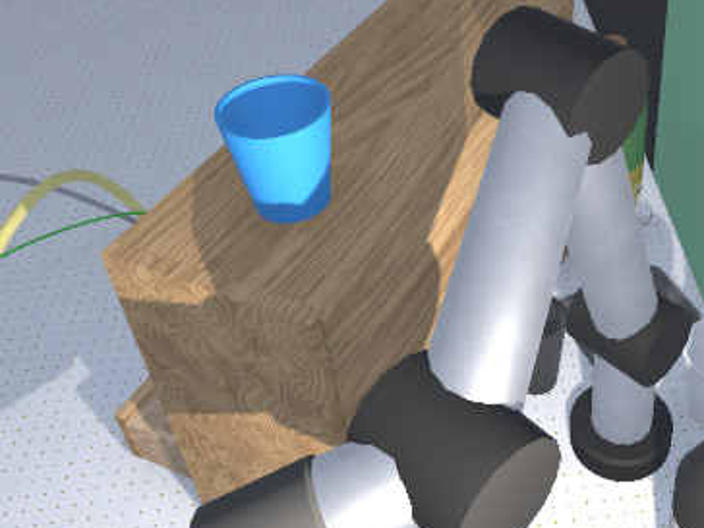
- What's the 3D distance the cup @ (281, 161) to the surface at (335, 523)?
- 27.2 cm.
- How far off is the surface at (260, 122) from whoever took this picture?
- 72.5 cm.
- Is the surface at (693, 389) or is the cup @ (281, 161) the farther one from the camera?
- The surface at (693, 389).
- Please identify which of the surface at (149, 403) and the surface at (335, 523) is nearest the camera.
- The surface at (335, 523).
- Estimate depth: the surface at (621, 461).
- 89.9 cm.
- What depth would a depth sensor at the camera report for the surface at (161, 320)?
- 74.4 cm.
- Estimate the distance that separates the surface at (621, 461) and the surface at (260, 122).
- 49.0 cm.
